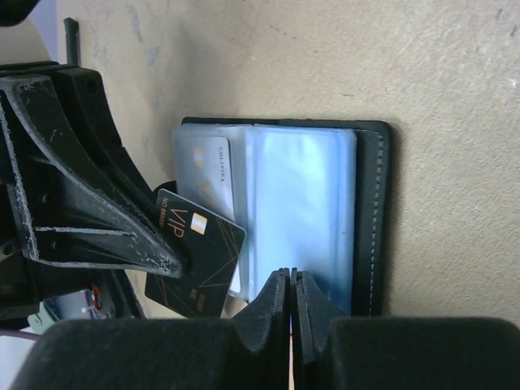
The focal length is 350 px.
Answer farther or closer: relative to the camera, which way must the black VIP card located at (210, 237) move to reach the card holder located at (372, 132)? closer
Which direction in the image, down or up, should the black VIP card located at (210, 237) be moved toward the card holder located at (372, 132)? up
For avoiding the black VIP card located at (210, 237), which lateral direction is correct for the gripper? right
